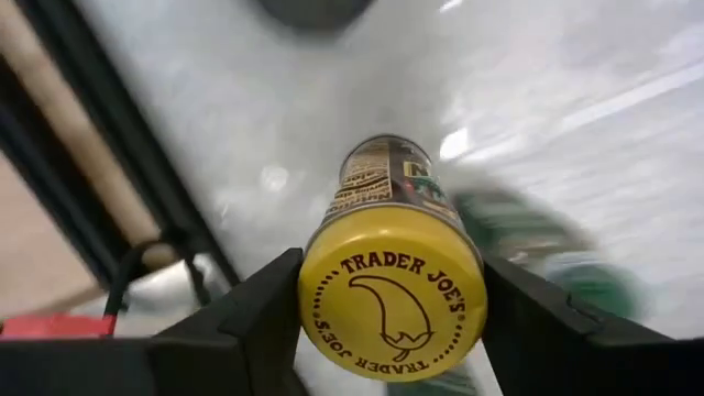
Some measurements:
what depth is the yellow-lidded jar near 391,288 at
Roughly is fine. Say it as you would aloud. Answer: Eight centimetres.
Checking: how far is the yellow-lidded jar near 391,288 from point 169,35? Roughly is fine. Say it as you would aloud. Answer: Seventeen centimetres.
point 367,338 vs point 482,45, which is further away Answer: Point 482,45.
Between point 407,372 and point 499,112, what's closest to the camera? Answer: Point 407,372.
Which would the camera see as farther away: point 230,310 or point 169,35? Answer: Point 169,35.
